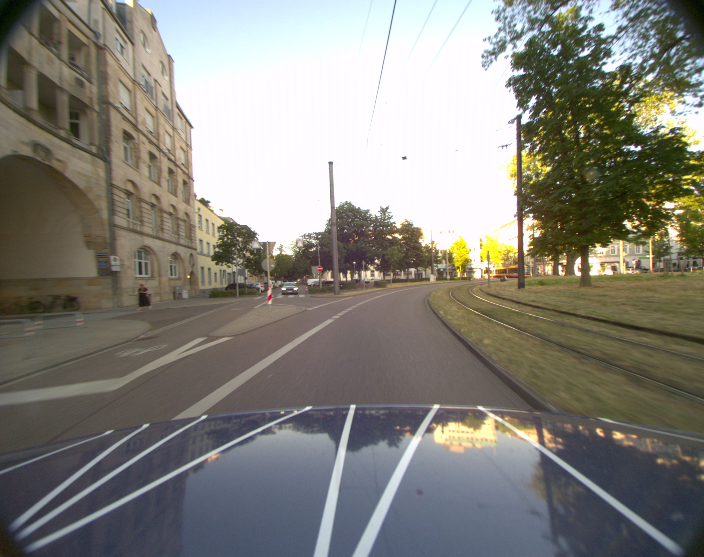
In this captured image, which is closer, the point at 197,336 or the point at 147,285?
the point at 197,336

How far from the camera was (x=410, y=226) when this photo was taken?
4632cm

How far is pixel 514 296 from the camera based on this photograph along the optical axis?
13618 mm

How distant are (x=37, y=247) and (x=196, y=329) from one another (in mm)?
15490

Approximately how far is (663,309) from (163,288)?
29280 millimetres

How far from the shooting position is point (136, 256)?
19.0m

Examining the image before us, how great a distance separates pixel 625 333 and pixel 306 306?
40.3 ft

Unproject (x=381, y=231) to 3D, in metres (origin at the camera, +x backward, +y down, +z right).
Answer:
(-38.53, -7.80, 4.37)

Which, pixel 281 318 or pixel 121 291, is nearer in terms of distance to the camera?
pixel 281 318

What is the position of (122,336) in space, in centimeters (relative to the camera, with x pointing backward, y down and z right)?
(-810, 180, -756)

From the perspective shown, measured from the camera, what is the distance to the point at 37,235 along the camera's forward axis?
15182 mm

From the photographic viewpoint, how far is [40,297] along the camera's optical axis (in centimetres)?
1526

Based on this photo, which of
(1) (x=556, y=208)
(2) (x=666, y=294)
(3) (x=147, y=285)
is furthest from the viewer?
(3) (x=147, y=285)

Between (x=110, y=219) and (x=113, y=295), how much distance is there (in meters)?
4.91

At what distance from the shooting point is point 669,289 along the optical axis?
10.7m

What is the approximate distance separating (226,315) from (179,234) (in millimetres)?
18040

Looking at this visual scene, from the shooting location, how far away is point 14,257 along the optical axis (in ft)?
49.1

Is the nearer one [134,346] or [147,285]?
[134,346]

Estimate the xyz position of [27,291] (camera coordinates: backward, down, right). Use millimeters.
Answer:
(-15128, 636, -19914)

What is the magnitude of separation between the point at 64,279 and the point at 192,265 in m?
12.8

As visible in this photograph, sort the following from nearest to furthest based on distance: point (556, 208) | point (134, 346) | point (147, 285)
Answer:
point (134, 346), point (556, 208), point (147, 285)

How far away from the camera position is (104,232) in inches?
617

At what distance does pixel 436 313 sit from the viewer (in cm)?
989
